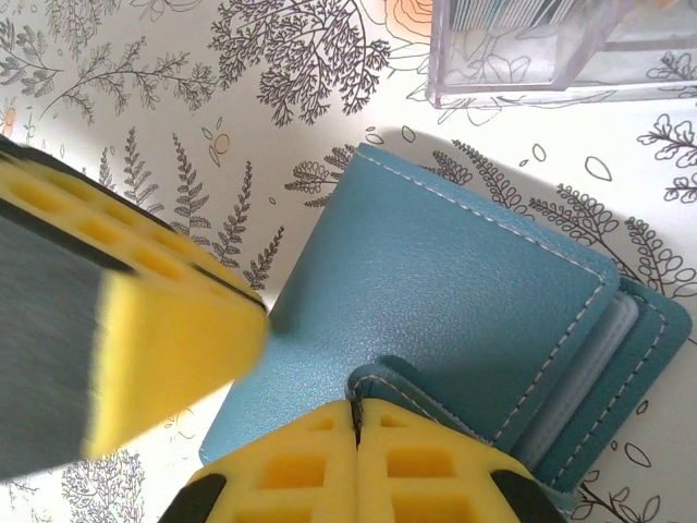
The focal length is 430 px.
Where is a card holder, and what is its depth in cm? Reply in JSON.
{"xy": [475, 307], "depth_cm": 8.7}
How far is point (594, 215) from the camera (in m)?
0.09
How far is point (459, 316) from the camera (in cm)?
8.9
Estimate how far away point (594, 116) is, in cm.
9.5
